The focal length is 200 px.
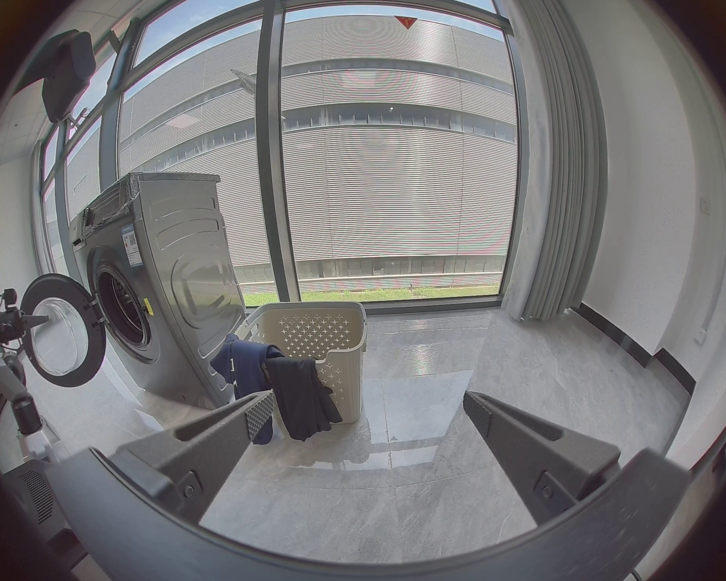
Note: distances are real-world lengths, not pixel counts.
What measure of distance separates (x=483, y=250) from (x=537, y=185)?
0.531 meters

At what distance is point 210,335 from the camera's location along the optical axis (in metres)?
0.605

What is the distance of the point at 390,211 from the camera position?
3.555 feet

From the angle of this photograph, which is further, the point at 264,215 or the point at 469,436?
the point at 264,215

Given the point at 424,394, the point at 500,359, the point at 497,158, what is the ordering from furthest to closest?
1. the point at 497,158
2. the point at 500,359
3. the point at 424,394

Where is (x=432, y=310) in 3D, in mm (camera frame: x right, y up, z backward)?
(448, -128, -1265)

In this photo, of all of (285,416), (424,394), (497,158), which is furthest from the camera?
(497,158)

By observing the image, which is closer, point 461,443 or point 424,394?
point 461,443

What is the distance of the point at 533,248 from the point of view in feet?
2.901

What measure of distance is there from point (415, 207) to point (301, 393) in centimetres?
105.6

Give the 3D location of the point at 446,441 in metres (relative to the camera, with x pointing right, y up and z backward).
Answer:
(0.268, -0.484, -0.522)

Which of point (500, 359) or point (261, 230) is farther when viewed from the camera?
point (261, 230)

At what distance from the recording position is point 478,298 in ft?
4.260

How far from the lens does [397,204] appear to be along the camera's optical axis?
106.8cm

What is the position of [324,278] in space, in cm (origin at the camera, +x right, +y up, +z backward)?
(-23.6, 7.5, -123.6)

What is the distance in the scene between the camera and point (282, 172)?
94.6 cm

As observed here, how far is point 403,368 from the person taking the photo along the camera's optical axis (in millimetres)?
840

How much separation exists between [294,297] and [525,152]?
1.682 meters

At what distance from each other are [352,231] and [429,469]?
1.119 metres

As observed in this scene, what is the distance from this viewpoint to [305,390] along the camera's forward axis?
460mm

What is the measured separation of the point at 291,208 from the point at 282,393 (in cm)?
94.5

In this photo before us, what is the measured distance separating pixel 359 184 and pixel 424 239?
0.490 metres

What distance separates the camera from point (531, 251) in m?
0.901
